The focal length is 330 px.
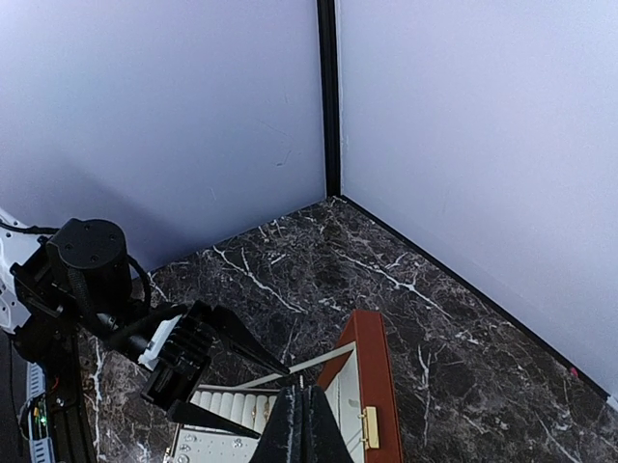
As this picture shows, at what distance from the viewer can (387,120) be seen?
656 mm

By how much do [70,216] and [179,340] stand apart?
0.572 meters

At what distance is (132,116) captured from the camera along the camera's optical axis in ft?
1.842

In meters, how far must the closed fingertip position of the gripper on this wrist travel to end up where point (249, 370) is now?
0.429

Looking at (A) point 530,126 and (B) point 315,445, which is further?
(A) point 530,126

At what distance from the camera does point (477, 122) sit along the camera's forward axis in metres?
0.471

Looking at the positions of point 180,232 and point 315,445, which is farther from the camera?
point 180,232

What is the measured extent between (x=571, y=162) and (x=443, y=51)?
0.276m

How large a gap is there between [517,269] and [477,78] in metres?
0.332

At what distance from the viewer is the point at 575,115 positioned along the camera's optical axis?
31.9 cm

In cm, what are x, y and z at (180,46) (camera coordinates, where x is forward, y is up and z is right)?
(54.2, 35.9, -23.1)

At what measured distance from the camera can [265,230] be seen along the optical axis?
776mm

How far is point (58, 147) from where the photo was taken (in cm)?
50.3

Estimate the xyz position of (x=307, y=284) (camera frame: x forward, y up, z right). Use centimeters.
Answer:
(62.6, -9.9, 1.5)

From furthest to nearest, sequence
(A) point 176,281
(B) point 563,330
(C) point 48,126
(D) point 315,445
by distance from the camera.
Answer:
(A) point 176,281
(C) point 48,126
(B) point 563,330
(D) point 315,445

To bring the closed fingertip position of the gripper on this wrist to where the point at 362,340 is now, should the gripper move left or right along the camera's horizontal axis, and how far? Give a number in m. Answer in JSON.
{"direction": "right", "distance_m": 0.053}

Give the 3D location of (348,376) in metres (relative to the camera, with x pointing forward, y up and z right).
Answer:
(0.312, -0.147, 0.049)

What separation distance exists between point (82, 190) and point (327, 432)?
68.5 cm

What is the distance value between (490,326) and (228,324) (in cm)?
47.0

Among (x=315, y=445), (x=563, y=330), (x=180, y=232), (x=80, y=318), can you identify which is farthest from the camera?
(x=180, y=232)

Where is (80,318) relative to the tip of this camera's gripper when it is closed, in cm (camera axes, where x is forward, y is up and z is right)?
(17.2, -3.2, -21.3)

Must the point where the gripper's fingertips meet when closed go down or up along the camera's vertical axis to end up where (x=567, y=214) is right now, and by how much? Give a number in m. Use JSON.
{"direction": "up", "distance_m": 0.078}

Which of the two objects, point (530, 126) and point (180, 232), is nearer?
point (530, 126)

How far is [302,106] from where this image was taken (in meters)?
0.760

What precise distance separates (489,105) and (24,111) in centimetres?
80.5

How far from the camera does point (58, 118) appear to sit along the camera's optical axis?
47.8 cm

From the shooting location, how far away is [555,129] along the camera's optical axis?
355 millimetres
